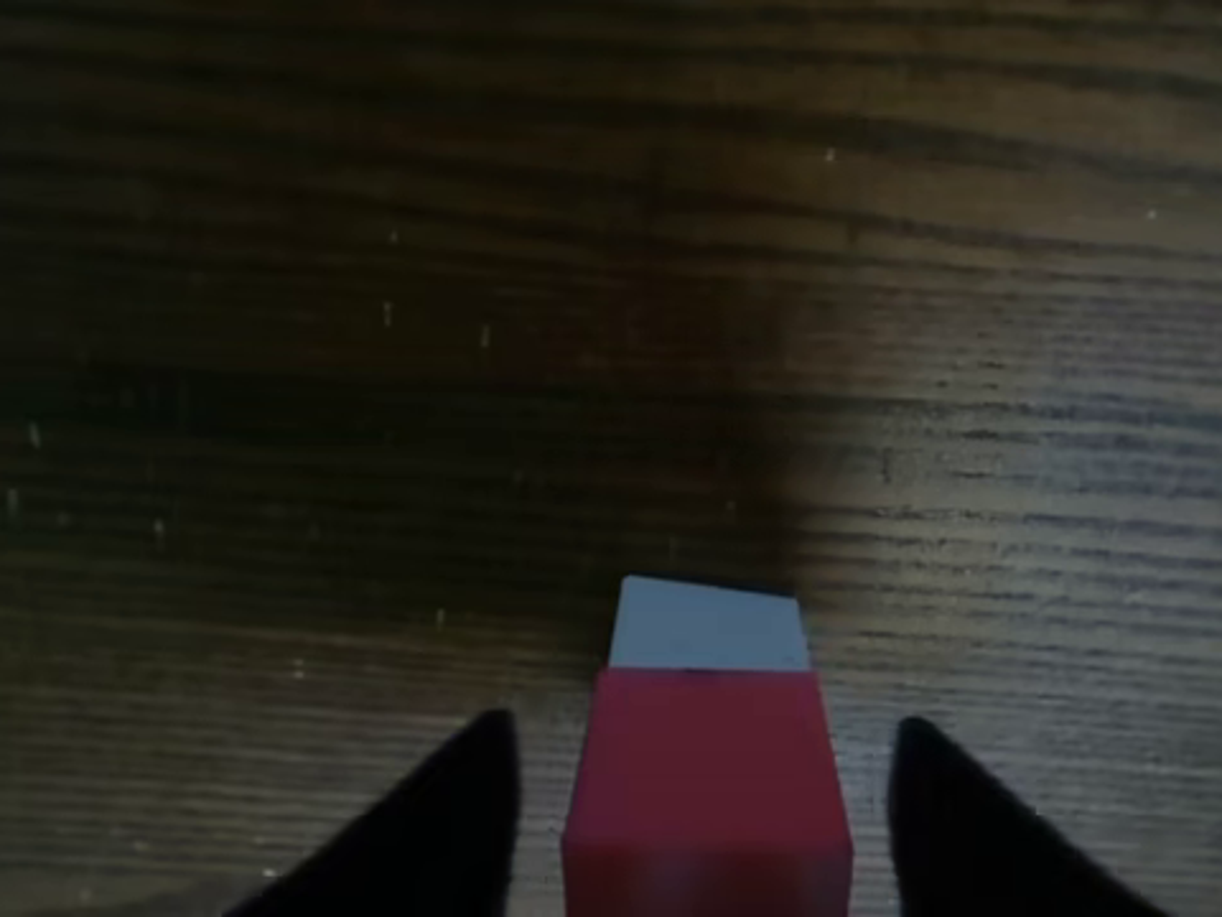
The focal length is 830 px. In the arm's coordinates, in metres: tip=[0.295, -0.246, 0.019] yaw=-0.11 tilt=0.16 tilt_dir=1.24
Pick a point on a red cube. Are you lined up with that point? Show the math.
Red cube: at (711, 796)
Where the gripper would land: (693, 640)
Error right in the picture ≈ 0.001 m
Error up in the picture ≈ 0.009 m (measured in the arm's xy plane; from this camera angle, the point appears below the landing spot)
Picture right, in the arm's axes = (cos(yaw), sin(yaw)) = (cos(-0.11), sin(-0.11)) = (0.994, -0.110)
Picture up, in the arm's axes = (-sin(yaw), cos(yaw)) = (0.110, 0.994)
Move = error right · picture right + error up · picture up = 0.001 · (0.994, -0.110) + 0.009 · (0.110, 0.994) = (0.002, 0.009) m
New position = tip + move = (0.295, -0.246) + (0.002, 0.009) = (0.297, -0.237) m
Distance to move = √(0.002² + 0.009²) = 0.009 m
Lined up (within 0.02 m)? 0.009 < 0.02, so yes
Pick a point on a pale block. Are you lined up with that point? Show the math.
Pale block: at (711, 625)
Where the gripper would land: (693, 640)
Error right in the picture ≈ 0.002 m
Error up in the picture ≈ 0.007 m
Picture right, in the arm's axes = (cos(yaw), sin(yaw)) = (cos(-0.11), sin(-0.11)) = (0.994, -0.110)
Picture up, in the arm's axes = (-sin(yaw), cos(yaw)) = (0.110, 0.994)
Move = error right · picture right + error up · picture up = 0.002 · (0.994, -0.110) + 0.007 · (0.110, 0.994) = (0.003, 0.007) m
New position = tip + move = (0.295, -0.246) + (0.003, 0.007) = (0.298, -0.239) m
Distance to move = √(0.003² + 0.007²) = 0.008 m
Lined up (within 0.02 m)? 0.008 < 0.02, so yes
